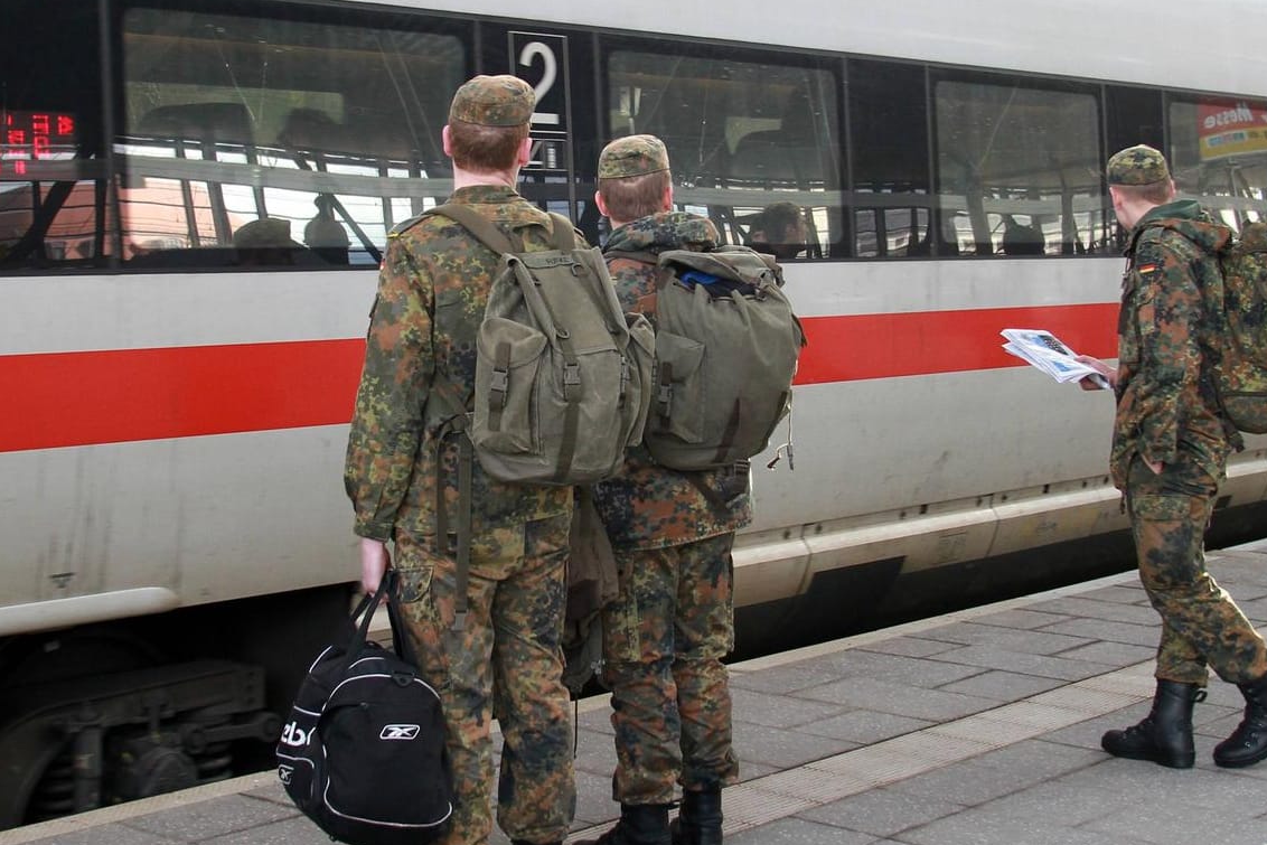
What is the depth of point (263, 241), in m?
5.227
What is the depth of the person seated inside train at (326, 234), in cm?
538.7
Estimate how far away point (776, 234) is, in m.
6.750
